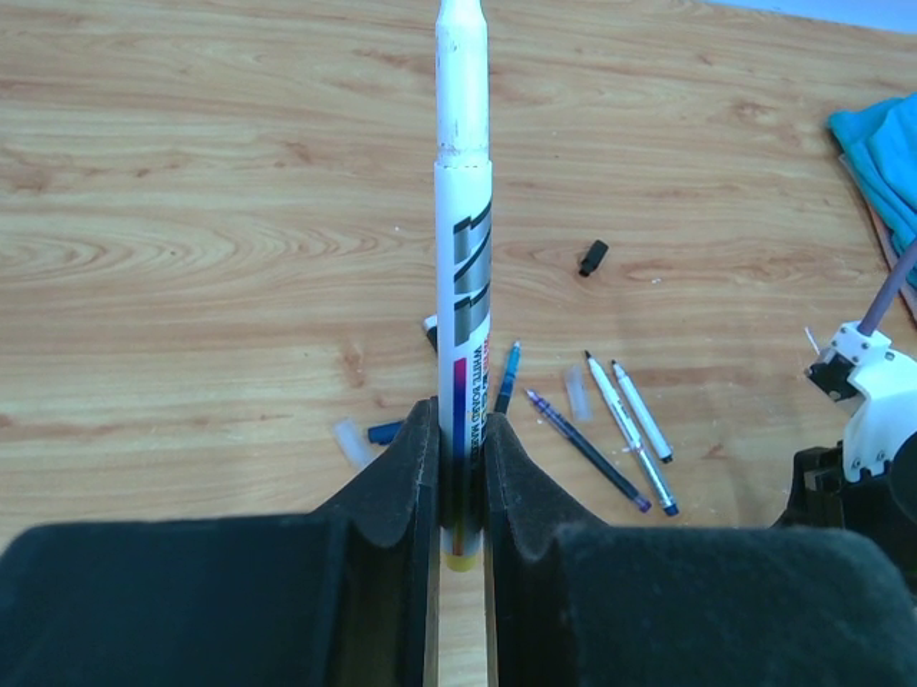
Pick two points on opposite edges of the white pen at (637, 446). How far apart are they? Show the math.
Real size ≈ 13.6 cm
Endpoints: (586, 351), (675, 515)
Apparent size = √((675 - 586)² + (515 - 351)²) = 187 px
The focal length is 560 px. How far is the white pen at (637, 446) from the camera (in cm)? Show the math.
Depth = focal length × real size / apparent size = 560 × 13.6 / 187 = 40.7 cm
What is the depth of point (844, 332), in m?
0.311
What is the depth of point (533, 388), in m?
0.418
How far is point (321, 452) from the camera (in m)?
0.367
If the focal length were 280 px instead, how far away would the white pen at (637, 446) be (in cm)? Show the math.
Depth = focal length × real size / apparent size = 280 × 13.6 / 187 = 20.4 cm
